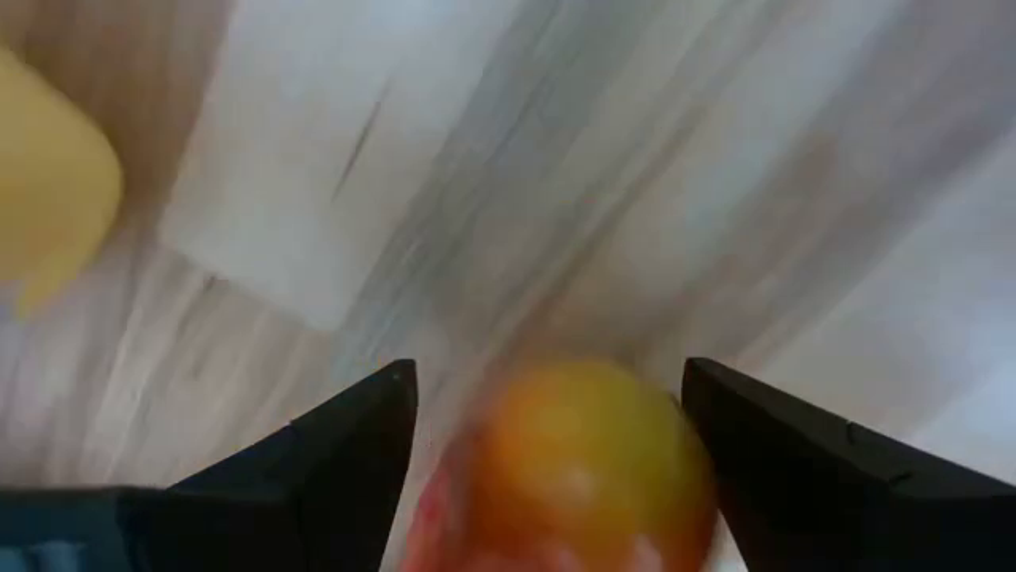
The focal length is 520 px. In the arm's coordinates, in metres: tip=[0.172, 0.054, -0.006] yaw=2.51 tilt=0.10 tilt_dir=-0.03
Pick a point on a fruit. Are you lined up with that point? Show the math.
Fruit: pixel (588, 463)
Going straight down, the gripper lands at: (558, 380)
Gap right in the picture ≈ 0.005 m
Gap up in the picture ≈ 0.003 m
Picture right, in the arm's axes = (cos(yaw), sin(yaw)) = (cos(2.51), sin(2.51)) = (-0.807, 0.590)
Picture up, in the arm's axes = (-sin(yaw), cos(yaw)) = (-0.590, -0.807)
Move = gap right × picture right + gap up × picture up = 0.005 × (-0.807, 0.590) + 0.003 × (-0.590, -0.807) = (-0.006, 0.001) m
Goal = tip + move = (0.172, 0.054) + (-0.006, 0.001) = (0.166, 0.055) m
Length of the move = √((-0.006)² + 0.001²) = 0.006 m
Lined up (within 0.02 m)? 0.006 < 0.02, so yes
